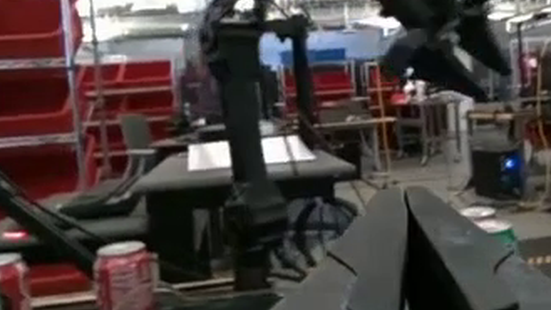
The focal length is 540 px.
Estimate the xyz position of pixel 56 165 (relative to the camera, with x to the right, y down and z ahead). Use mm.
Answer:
(-970, 39, 2574)

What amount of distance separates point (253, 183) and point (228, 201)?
1.69 inches

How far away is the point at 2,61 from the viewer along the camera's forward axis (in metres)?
2.385

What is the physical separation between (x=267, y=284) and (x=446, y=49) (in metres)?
0.436

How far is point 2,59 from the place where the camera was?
7.888 feet

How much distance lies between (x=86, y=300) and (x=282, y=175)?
474mm

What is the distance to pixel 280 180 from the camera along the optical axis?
1196mm

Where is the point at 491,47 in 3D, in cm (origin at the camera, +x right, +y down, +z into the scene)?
(23.7, -11.7, 56.3)

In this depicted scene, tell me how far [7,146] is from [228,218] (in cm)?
199.7

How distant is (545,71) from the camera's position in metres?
4.796

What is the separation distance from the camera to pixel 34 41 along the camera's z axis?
2445 millimetres

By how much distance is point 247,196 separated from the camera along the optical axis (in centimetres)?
76.4

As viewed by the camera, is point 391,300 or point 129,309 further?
point 129,309

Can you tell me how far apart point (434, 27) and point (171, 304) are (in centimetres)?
51.9

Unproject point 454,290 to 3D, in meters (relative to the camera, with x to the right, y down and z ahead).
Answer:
(0.022, 0.017, 0.066)

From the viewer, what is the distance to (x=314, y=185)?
1226 millimetres

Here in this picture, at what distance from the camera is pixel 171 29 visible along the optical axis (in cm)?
498.3

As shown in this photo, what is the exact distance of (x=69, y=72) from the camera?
2545 mm

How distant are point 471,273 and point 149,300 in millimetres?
686
